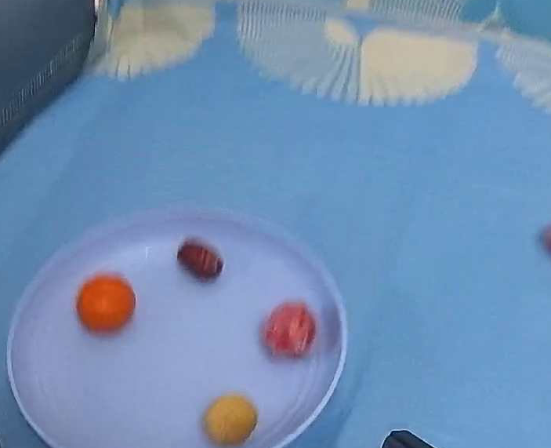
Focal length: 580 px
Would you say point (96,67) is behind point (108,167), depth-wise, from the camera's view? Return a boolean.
true
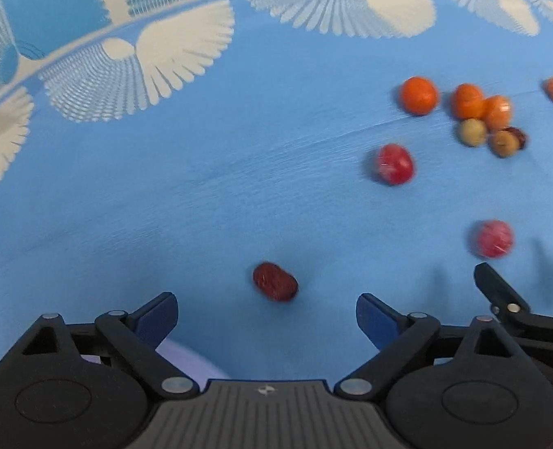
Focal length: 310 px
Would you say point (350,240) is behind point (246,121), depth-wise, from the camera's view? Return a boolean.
false
